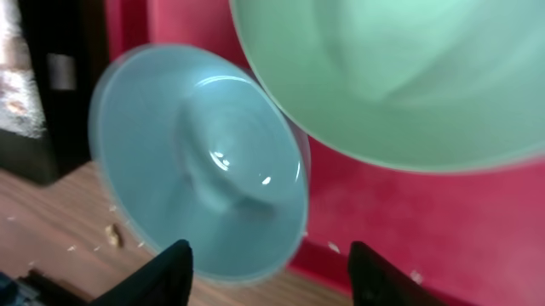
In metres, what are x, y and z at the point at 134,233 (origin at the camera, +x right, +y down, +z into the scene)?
(-0.121, 0.072, 0.245)

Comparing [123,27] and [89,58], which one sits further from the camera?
[89,58]

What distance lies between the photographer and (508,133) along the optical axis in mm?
82

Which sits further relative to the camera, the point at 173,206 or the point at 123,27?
the point at 173,206

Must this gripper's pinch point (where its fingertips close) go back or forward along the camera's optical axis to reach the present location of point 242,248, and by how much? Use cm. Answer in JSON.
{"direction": "forward", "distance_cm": 5.8}

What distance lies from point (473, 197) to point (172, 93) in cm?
15.5

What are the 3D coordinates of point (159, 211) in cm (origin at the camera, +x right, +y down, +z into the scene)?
(-6.9, 3.7, 17.3)

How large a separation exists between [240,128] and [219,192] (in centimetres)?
4.7

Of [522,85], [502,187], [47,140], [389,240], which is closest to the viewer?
[522,85]

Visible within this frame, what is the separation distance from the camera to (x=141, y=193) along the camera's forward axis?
166 millimetres

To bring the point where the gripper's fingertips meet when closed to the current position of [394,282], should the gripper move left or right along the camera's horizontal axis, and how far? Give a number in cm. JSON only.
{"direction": "right", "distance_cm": 2.9}

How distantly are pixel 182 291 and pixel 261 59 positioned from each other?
8.3cm

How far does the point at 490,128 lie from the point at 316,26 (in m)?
0.075

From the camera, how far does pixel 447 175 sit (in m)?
0.126

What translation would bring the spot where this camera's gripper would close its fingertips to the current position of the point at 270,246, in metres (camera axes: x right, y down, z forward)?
(0.000, 0.013, 0.046)

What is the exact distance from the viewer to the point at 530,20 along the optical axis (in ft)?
0.300

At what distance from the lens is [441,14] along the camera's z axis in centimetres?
10.3

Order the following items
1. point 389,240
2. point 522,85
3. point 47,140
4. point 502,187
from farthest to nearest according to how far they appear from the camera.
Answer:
point 47,140 > point 389,240 > point 502,187 > point 522,85

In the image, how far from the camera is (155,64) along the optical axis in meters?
0.124

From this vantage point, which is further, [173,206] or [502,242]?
[173,206]

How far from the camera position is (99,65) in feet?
0.622

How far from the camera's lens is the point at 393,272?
6.9 cm

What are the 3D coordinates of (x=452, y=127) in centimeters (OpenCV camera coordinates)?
(6.4, -0.9, 9.7)

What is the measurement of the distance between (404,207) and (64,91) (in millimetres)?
218

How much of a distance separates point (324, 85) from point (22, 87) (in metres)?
0.259

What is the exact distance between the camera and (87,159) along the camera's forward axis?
208 mm

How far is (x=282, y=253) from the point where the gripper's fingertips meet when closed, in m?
0.034
